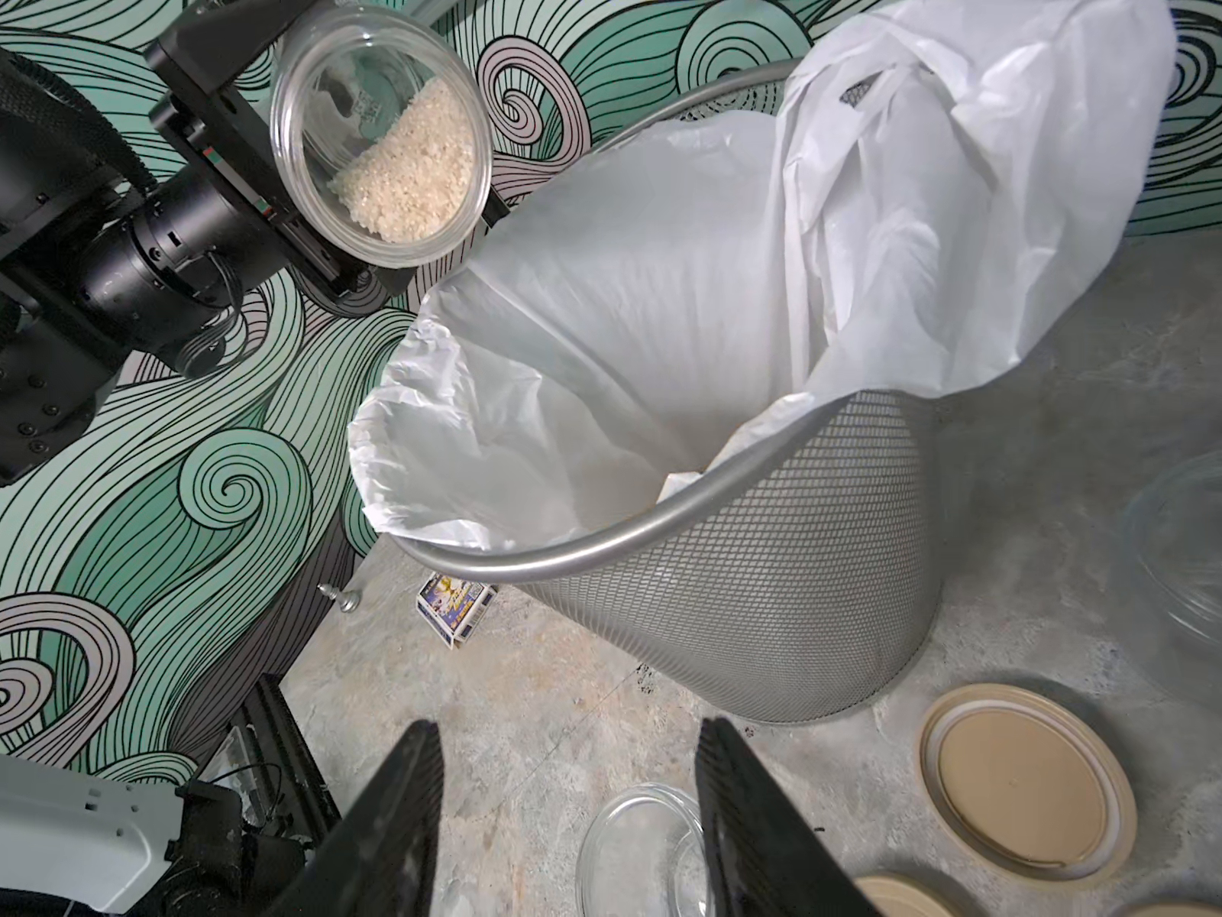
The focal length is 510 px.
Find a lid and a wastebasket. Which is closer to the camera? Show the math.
Lid: at (1024, 781), depth ~ 26.4 cm
Wastebasket: at (770, 584), depth ~ 18.7 cm
Compare the depths: 18.7 < 26.4
Closer to the camera: wastebasket
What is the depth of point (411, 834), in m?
0.084
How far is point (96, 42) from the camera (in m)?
0.543
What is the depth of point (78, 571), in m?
0.612
